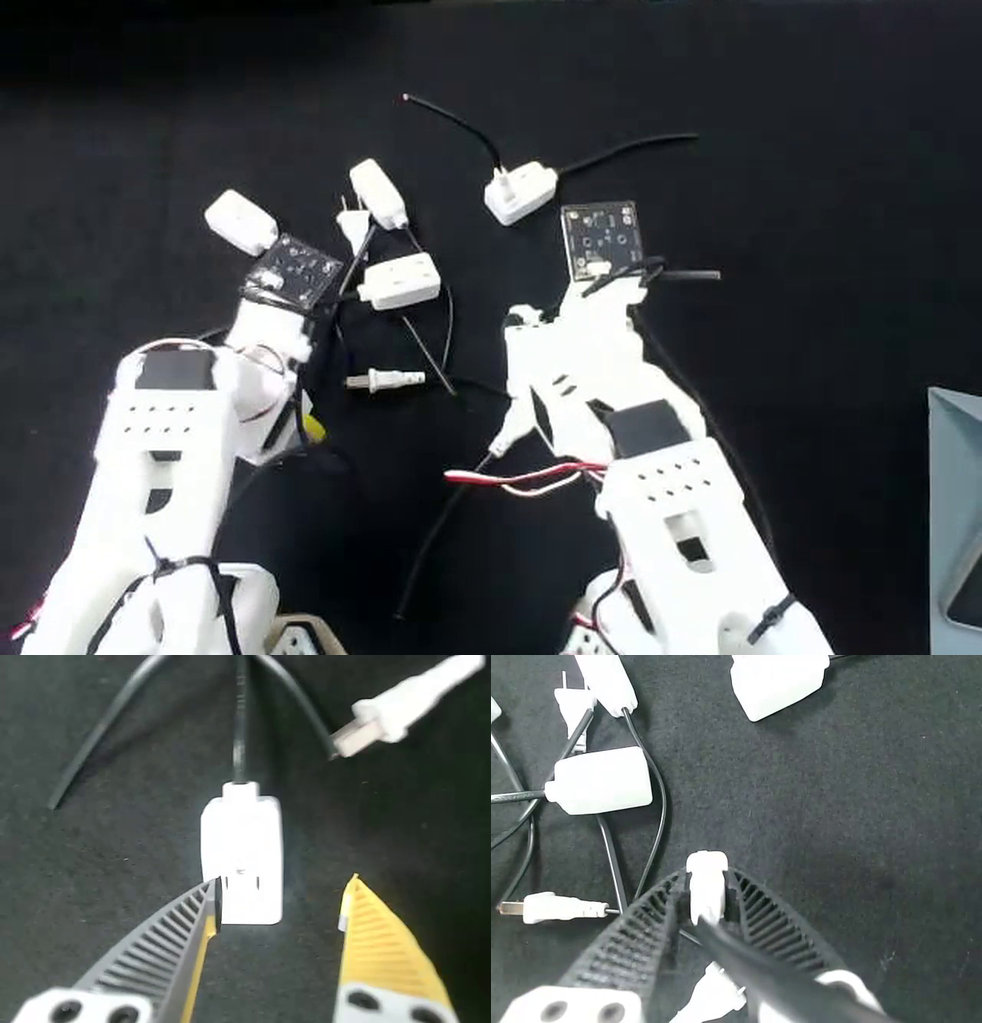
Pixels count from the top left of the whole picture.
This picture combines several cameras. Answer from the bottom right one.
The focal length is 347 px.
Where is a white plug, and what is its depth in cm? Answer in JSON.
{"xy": [707, 869], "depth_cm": 12.9}
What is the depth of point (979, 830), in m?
0.176
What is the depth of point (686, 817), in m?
0.201
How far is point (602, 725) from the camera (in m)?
0.225
